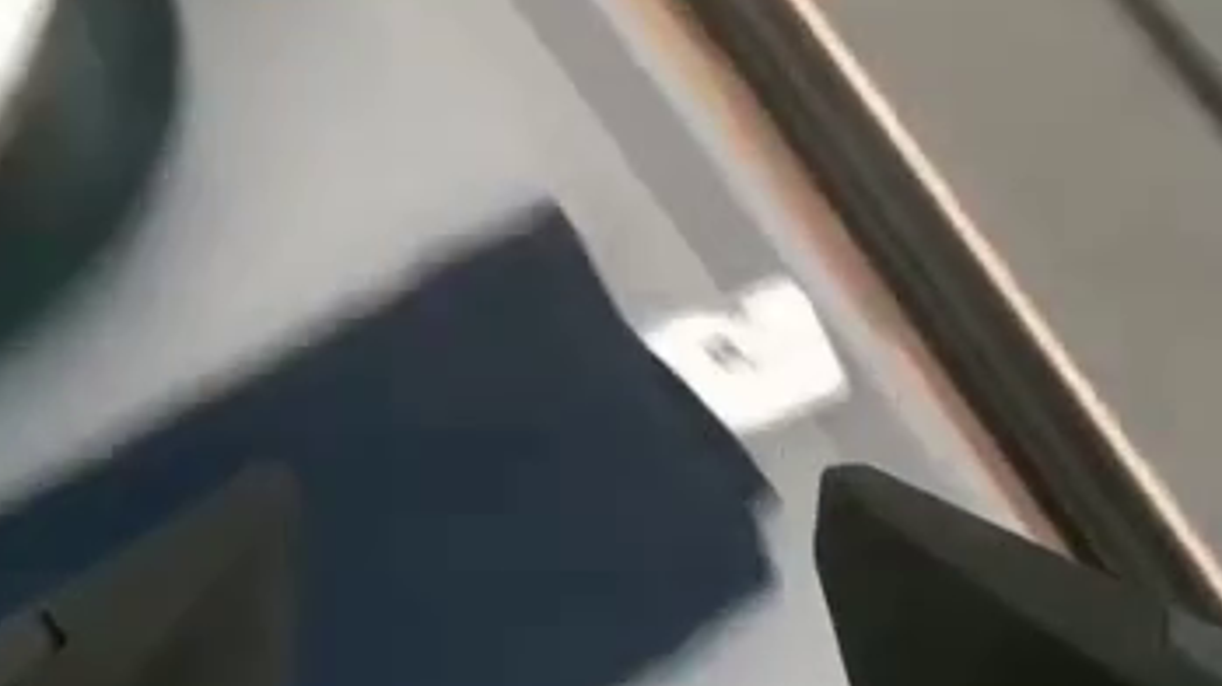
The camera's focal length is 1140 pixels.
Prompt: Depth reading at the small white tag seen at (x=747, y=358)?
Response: 324 millimetres

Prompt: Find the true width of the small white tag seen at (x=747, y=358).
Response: 40 millimetres

